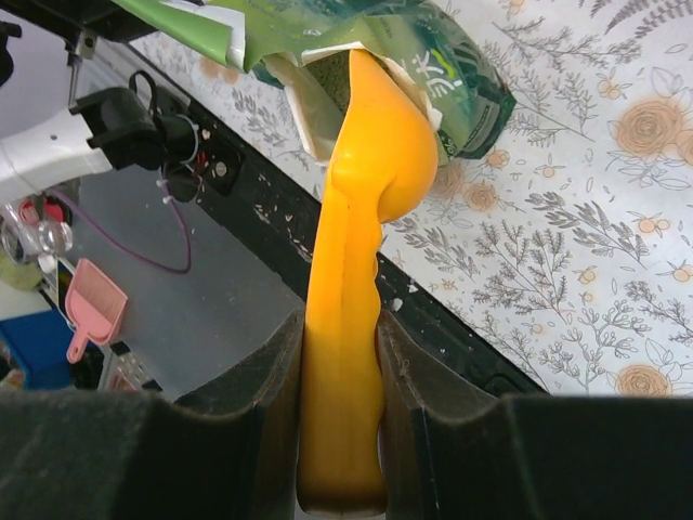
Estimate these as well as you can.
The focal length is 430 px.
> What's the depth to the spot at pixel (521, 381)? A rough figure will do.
From where the picture was taken, the spot at pixel (521, 381) is about 17in away.
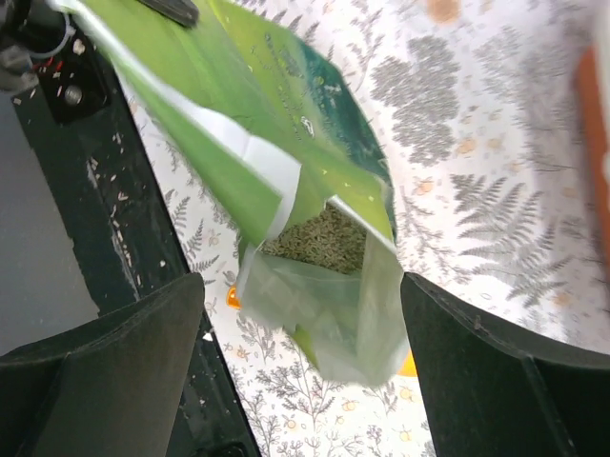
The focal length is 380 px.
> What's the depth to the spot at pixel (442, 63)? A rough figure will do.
From where the picture was taken, the spot at pixel (442, 63) is about 15in away.
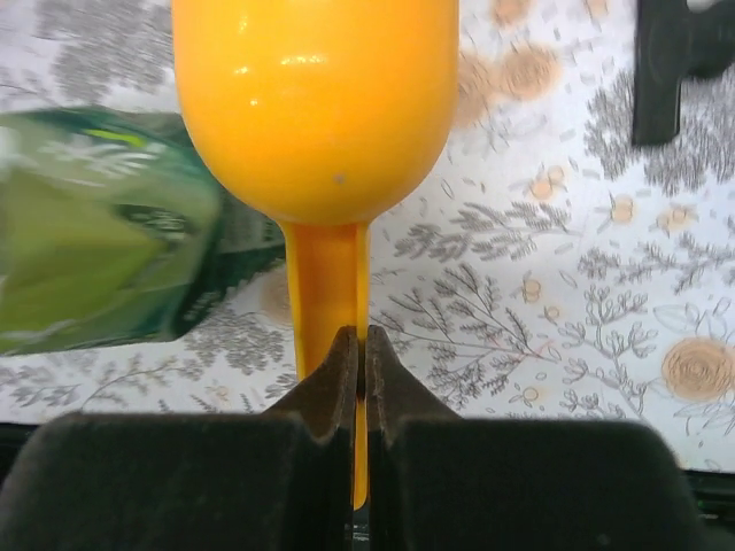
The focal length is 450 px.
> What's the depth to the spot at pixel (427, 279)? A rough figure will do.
From where the picture was taken, the spot at pixel (427, 279) is about 12in away.
